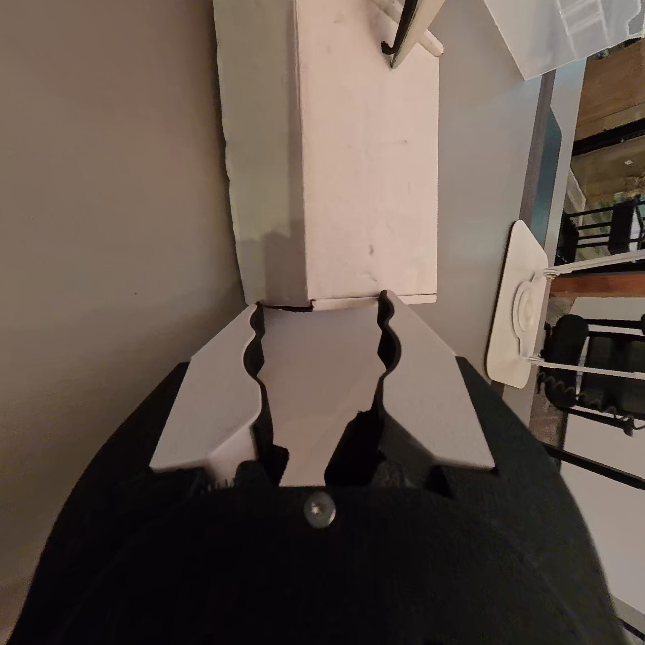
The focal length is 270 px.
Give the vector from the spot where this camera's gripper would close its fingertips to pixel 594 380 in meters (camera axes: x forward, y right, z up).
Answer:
(1.478, 1.636, -0.364)

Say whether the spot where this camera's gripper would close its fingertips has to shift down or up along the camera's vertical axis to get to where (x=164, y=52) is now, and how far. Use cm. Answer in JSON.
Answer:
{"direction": "up", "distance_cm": 11.2}

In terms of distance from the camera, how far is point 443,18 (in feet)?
0.81

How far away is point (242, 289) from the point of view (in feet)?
0.52

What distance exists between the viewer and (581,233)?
10.796 ft

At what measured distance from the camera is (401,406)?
0.07m

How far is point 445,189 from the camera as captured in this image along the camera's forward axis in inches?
10.66

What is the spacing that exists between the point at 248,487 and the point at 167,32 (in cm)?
19.3

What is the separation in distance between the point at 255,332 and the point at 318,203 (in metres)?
0.07

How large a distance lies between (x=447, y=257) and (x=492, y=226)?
113 millimetres

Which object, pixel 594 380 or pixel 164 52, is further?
pixel 594 380

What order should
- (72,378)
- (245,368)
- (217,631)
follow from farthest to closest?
(72,378)
(245,368)
(217,631)

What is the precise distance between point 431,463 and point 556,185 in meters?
0.61

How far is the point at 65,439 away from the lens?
0.12 meters

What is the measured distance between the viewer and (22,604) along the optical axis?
0.369ft

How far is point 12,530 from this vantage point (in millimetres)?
109

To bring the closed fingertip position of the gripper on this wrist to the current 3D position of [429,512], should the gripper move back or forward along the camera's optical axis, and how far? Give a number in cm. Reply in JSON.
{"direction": "back", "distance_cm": 10.3}

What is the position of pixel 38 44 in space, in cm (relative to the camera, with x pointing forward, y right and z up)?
(10.3, -10.9, 10.6)

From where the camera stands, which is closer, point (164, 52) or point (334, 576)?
point (334, 576)

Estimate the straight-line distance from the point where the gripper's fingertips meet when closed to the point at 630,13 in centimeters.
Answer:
43.1

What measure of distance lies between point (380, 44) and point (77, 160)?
0.15 metres

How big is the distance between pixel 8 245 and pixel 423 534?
0.16 metres

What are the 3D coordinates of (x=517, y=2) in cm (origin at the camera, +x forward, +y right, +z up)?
(27.8, 20.1, 32.9)

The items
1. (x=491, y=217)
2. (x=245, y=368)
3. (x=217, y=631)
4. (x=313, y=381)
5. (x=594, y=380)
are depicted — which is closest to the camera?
(x=217, y=631)

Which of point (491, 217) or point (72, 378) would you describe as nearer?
point (72, 378)

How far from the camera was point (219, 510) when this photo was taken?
0.161 feet

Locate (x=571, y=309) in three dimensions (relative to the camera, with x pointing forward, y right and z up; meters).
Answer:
(3.274, 3.018, 0.156)
